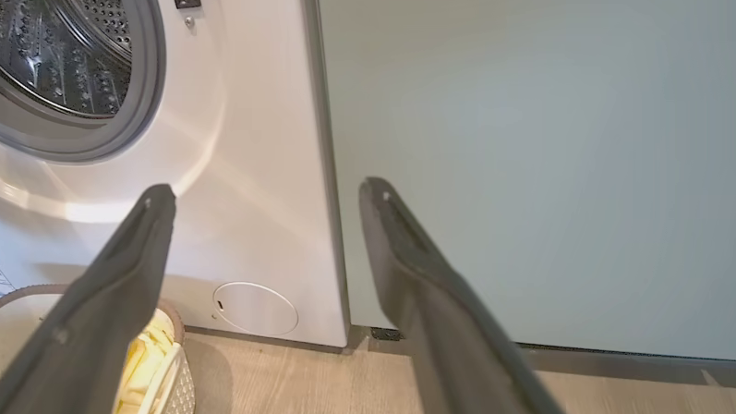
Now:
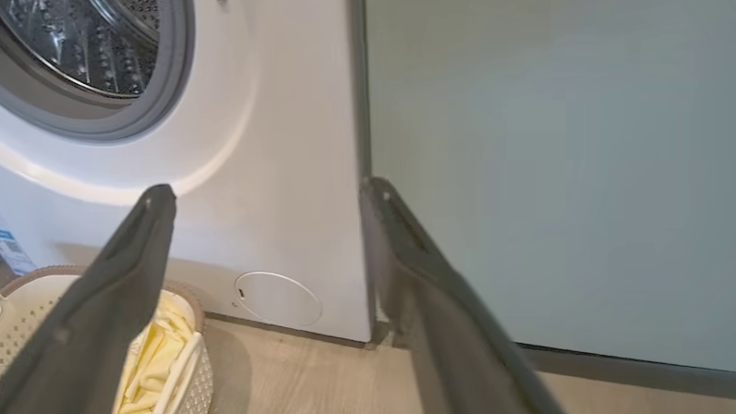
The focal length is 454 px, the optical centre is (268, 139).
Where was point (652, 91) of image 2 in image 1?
[583, 97]
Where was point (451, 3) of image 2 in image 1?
[398, 22]
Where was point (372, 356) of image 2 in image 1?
[349, 360]
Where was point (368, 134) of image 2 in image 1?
[331, 145]
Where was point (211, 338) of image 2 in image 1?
[191, 351]
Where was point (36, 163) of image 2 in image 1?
[14, 184]
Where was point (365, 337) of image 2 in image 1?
[341, 343]
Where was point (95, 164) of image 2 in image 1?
[73, 183]
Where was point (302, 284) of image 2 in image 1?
[278, 292]
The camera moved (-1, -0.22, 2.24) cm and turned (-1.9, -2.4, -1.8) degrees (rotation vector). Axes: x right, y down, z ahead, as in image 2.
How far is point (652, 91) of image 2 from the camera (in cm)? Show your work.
Match in image 1: (583, 97)
Lens distortion: too large to triangulate
Depth by eye ~ 28.5 cm
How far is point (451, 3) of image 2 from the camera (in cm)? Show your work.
Match in image 1: (398, 22)
Lens distortion: small
Corrected for the turn = (398, 22) rotated by (1.9, 2.4, 1.8) degrees = (424, 9)
Disparity in x = 424 - 451 = -27 px
Pixels from centre = 424 - 268 = 156 px
Depth = (focal length * move right - pixels from centre * move ahead) / disparity = (454 * (-1) - 156 * 2.24) / (-27) = (-454 - 349.44) / (-27) = -803.44 / (-27) = 29.8 cm
